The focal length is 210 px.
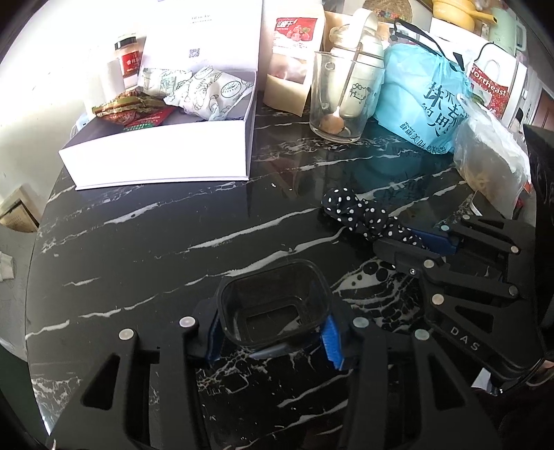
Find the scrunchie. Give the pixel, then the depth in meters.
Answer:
(356, 211), 0.154 meters

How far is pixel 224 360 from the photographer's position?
4.00 inches

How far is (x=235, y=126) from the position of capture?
152 mm

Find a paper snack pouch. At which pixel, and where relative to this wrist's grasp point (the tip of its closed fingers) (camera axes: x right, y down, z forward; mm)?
[293, 58], offset (28, -276, 111)

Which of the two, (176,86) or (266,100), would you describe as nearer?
(176,86)

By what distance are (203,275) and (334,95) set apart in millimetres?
232

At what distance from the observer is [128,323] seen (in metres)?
0.106

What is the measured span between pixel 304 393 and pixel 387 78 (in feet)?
1.334

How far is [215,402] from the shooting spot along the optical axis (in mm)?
85

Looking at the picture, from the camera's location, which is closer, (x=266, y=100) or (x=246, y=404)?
(x=246, y=404)

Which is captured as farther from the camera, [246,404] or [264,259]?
[264,259]

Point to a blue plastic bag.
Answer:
(422, 103)

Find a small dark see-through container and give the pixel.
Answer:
(273, 305)

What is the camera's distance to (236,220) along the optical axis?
16.6 cm

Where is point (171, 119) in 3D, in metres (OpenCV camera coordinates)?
(-0.158, -0.159, 0.270)

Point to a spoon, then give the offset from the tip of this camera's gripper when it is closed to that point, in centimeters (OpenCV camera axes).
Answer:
(337, 103), offset (7.6, -17.8, 8.7)

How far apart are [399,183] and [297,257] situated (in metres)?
0.160

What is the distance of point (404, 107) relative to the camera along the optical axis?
25.9cm

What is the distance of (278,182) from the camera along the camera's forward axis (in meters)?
0.196

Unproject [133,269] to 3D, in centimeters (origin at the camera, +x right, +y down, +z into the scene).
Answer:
(-10.5, 3.4, 13.1)

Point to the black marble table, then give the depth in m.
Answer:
[145,235], 0.150 m

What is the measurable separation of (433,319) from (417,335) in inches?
1.07

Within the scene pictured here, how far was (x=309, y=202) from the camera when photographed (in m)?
0.183
